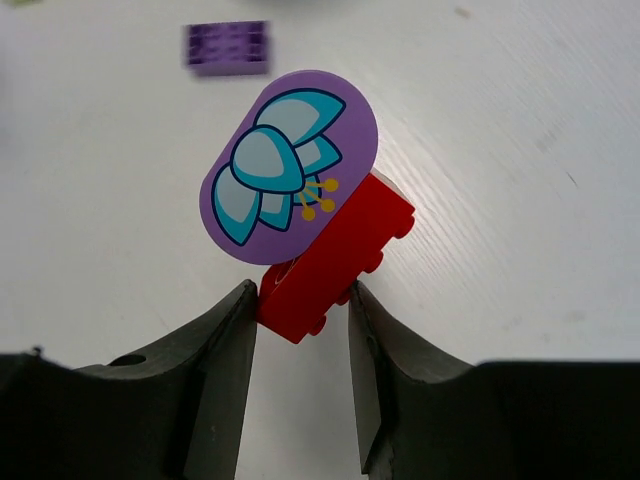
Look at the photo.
- Seen from the camera, which is farther off, the spot at pixel (24,128) or the spot at pixel (421,338)?
= spot at pixel (24,128)
- How far back from the lens is the spot at pixel (168,271) (cm)?
= 30.8
- How far away from the viewer does the spot at pixel (603,394) sit (cm)?
= 3.3
- how far is it the spot at pixel (24,128) to the spot at pixel (421,338)
(Unit: cm)
= 37.6
- From the camera's point of view, is the spot at pixel (190,340) or the spot at pixel (54,344) farther away?
= spot at pixel (54,344)
- What depth would a depth sensor at the camera report for the spot at pixel (51,116) (cm)?
= 32.0
